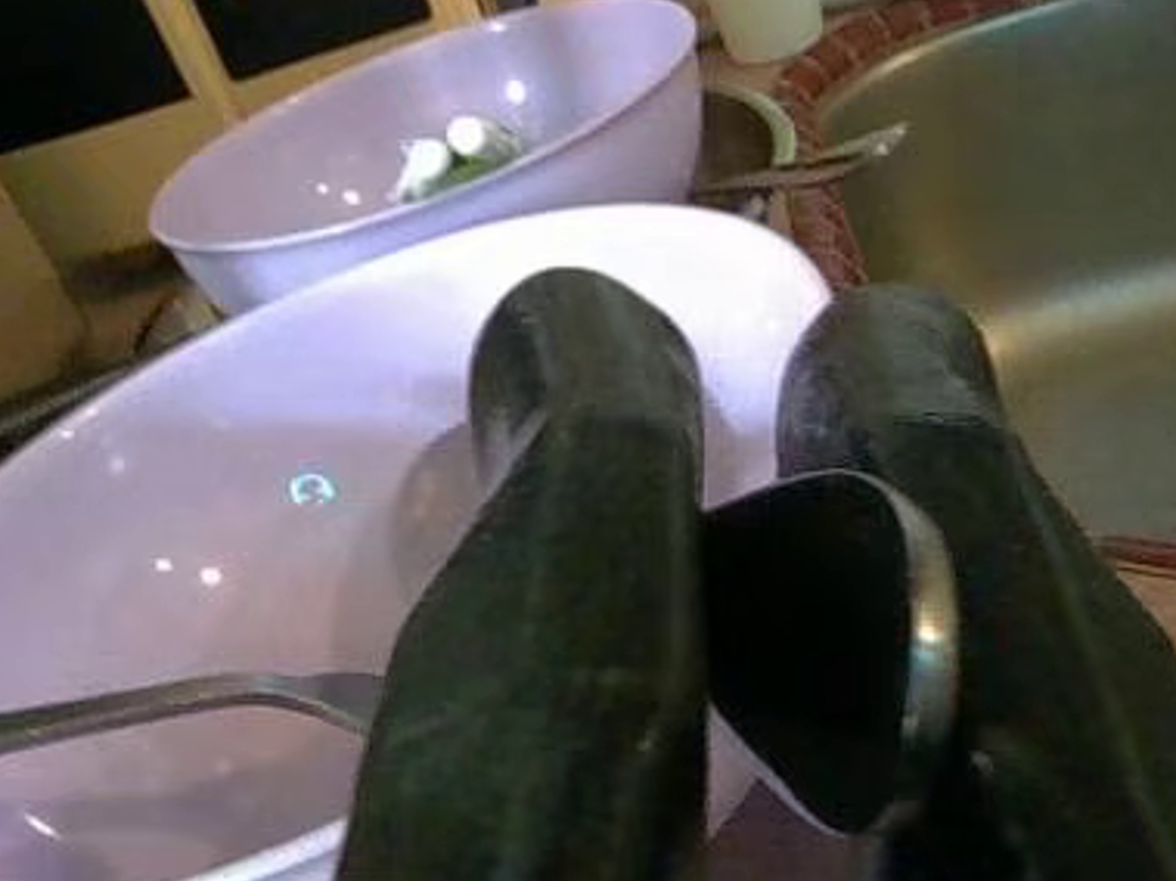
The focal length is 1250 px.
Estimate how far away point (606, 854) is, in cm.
5.7
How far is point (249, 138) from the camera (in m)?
0.346
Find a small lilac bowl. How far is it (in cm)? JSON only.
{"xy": [283, 203], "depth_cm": 33.5}
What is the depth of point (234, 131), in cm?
34.6
